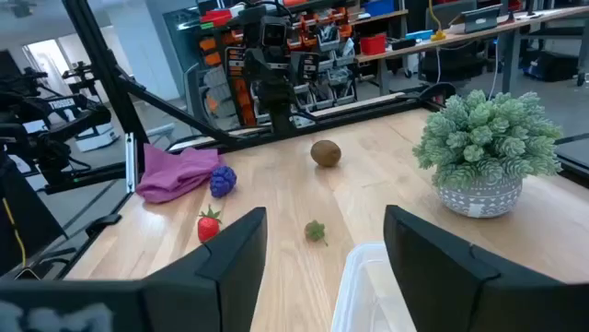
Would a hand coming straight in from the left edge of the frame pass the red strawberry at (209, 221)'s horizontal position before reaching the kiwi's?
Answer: yes
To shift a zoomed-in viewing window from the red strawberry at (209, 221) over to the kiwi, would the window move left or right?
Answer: right
